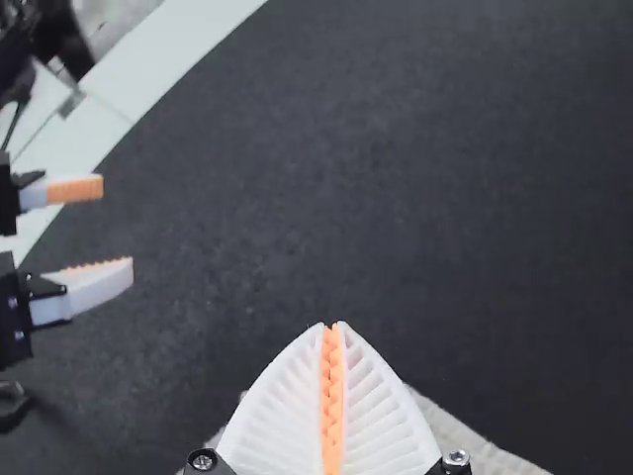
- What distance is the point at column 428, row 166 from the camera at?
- 36.0 cm
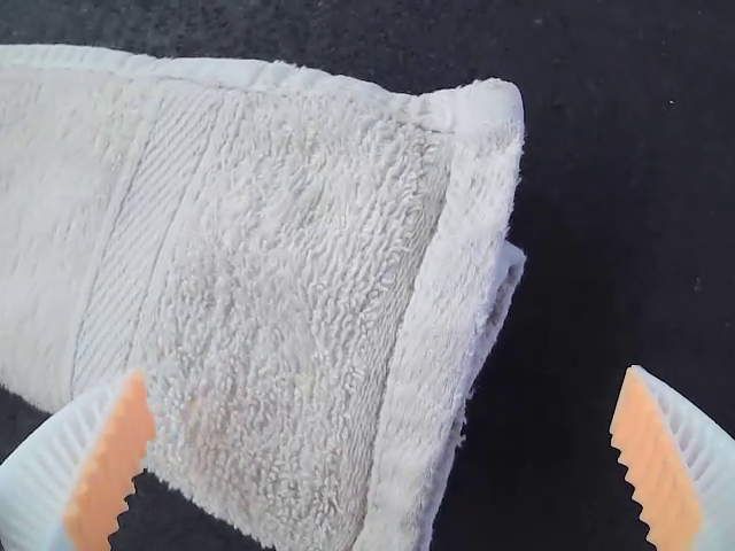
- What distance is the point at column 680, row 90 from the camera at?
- 13.7 cm
